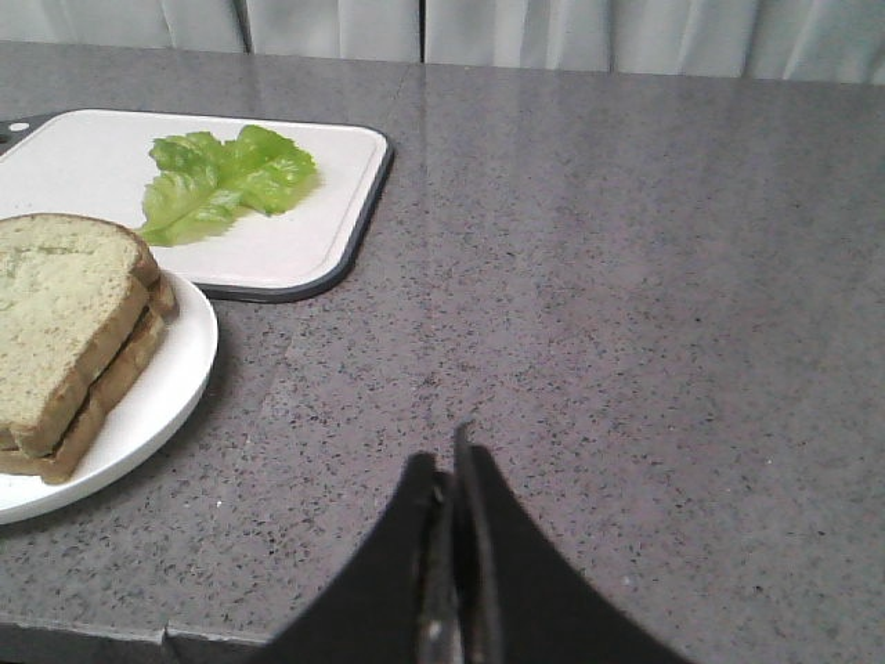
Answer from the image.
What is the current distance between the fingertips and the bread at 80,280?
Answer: I'd put it at 0.292 meters.
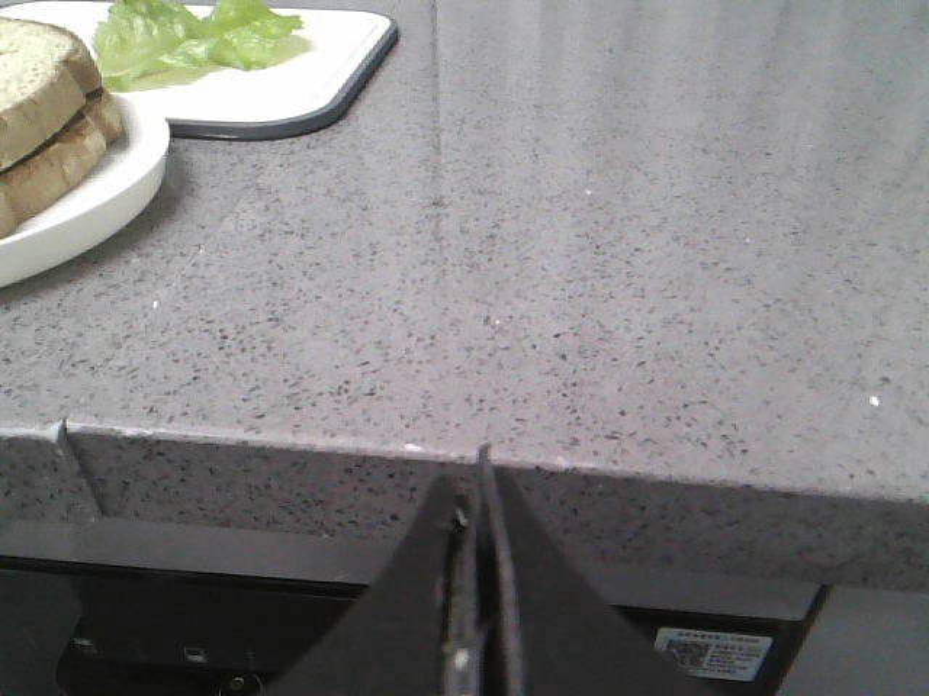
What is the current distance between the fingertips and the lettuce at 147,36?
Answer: I'd put it at 0.404 meters.
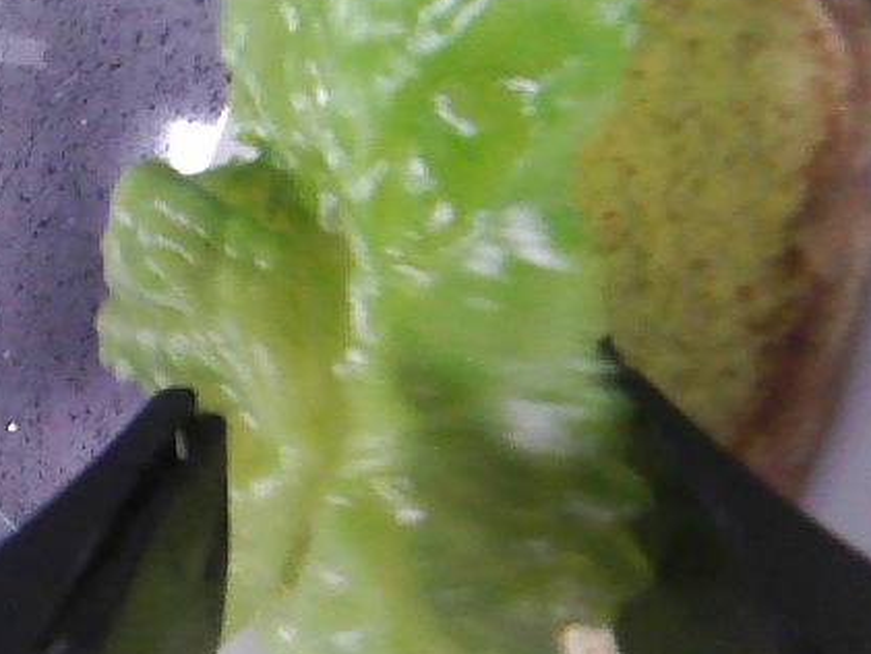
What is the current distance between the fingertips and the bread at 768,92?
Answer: I'd put it at 0.065 meters.
